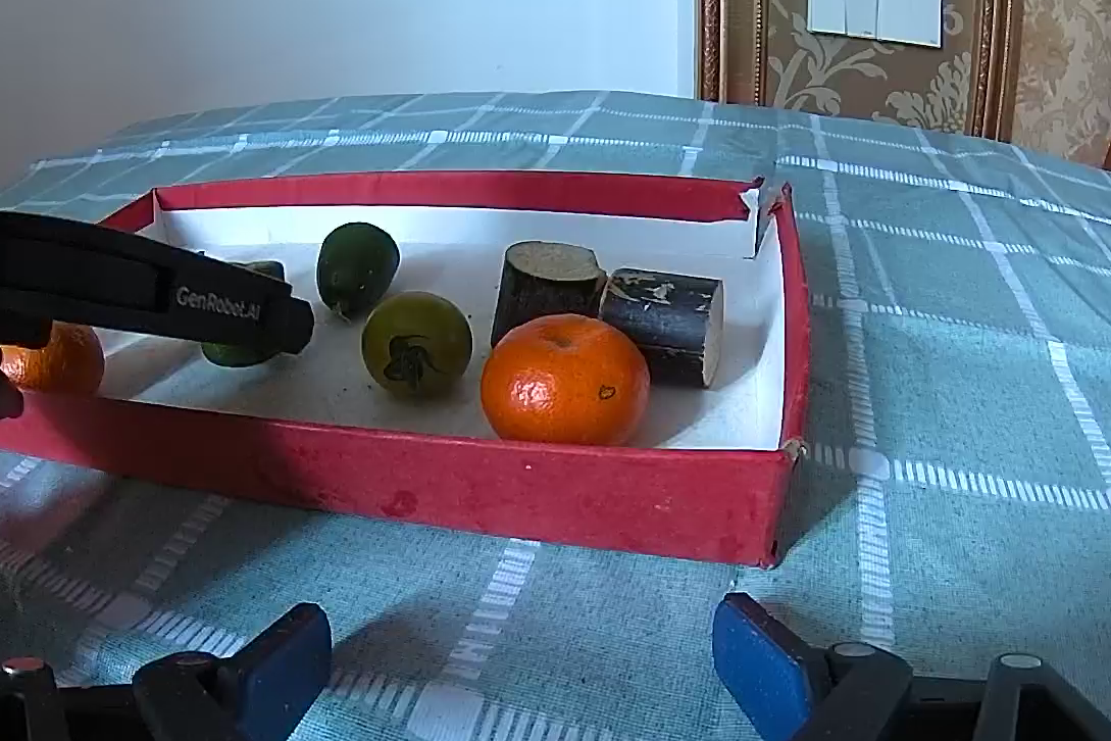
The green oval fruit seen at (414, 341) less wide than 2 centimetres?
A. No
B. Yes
A. No
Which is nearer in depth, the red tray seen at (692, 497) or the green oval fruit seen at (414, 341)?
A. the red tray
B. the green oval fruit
A. the red tray
